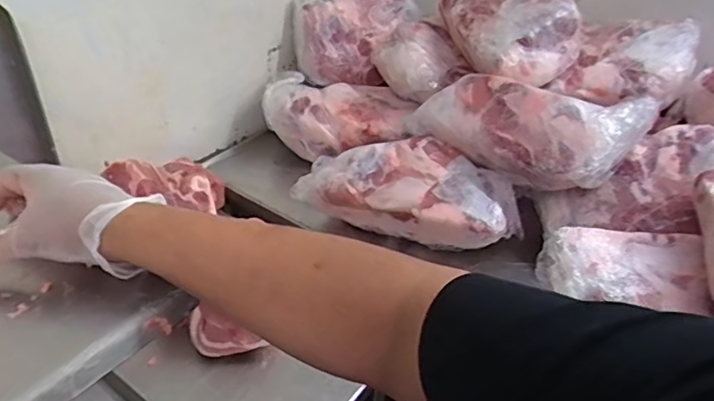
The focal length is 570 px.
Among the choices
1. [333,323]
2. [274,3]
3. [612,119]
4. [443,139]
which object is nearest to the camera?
[333,323]

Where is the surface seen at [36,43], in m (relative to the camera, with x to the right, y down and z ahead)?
(-0.479, -0.236, 0.859)

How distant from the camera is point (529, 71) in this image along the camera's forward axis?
110.5 cm

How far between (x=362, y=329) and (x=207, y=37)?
0.91m

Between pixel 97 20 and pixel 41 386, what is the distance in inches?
29.08

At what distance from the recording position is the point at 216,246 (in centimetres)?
42.5

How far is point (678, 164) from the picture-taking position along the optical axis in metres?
0.99

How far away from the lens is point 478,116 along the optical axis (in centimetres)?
102.1

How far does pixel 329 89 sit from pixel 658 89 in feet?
2.15

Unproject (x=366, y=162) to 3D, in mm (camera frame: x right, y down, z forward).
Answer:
(17, -70, 1060)

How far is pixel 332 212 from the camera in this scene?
1077 millimetres

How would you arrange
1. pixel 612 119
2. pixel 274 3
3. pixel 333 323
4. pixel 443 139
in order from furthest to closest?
pixel 274 3
pixel 443 139
pixel 612 119
pixel 333 323

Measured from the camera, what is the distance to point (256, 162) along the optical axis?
51.08 inches

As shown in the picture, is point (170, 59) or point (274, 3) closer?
point (170, 59)

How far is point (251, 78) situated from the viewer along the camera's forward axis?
4.202 ft

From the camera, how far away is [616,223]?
0.99 m

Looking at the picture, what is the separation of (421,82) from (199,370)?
0.68m

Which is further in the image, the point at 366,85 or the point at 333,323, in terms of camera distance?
the point at 366,85

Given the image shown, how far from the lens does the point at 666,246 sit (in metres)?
0.87

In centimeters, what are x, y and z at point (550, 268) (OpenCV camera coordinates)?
(29.0, 10.1, 85.8)

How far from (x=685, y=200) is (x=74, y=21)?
104.3 centimetres

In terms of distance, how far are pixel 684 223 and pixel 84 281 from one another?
883mm

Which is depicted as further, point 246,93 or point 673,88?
point 246,93
